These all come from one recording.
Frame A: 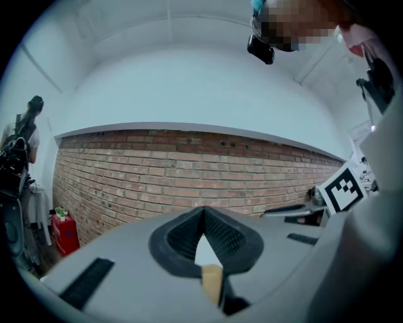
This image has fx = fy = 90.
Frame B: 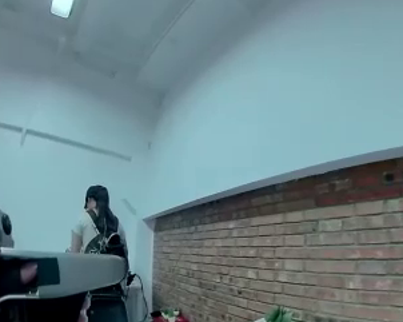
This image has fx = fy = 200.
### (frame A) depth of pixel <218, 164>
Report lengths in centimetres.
It's 62.3 centimeters away.

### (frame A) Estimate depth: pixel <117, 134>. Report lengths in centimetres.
Around 61.9 centimeters.

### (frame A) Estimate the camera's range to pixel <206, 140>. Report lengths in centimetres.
I'd estimate 65.6 centimeters.

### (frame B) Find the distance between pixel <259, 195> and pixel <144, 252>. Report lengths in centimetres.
The distance is about 169.5 centimeters.

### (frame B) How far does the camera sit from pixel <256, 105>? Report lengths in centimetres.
113.8 centimeters.

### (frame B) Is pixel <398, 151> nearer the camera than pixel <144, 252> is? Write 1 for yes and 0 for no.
1

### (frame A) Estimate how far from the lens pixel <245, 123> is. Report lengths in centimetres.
Somewhere near 55.8 centimeters.

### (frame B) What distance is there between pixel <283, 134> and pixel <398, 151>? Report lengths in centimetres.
I get 49.6 centimeters.

